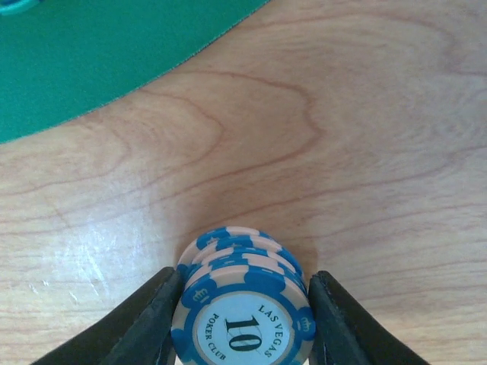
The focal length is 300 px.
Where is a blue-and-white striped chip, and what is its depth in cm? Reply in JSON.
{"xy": [242, 315], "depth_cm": 7.9}
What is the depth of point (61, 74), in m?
0.082
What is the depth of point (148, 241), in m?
0.097
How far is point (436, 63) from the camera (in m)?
0.084
